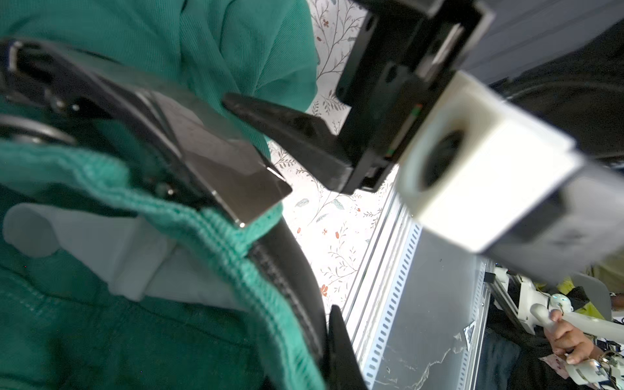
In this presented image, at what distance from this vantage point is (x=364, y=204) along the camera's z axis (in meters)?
0.38

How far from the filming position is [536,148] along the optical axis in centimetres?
4.8

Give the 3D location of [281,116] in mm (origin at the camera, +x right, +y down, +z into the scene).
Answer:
(-17, -42, 126)

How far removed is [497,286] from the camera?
0.70 metres

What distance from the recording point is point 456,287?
57.5 centimetres

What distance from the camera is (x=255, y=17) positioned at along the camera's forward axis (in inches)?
7.13

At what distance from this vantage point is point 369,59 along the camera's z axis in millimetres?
139

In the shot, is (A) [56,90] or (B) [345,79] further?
(B) [345,79]

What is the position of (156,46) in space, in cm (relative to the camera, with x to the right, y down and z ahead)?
(-10.6, -9.4, 14.9)

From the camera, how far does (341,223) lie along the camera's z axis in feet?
1.16

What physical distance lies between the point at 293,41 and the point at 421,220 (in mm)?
208

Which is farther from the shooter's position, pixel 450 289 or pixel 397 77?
pixel 450 289

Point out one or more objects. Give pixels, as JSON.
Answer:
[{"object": "belt", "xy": [290, 270]}]

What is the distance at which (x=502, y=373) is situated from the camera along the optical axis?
0.68 metres

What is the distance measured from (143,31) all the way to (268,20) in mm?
95

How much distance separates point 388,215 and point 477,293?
46.9 cm

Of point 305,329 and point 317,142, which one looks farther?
point 317,142

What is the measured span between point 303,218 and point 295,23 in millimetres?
211
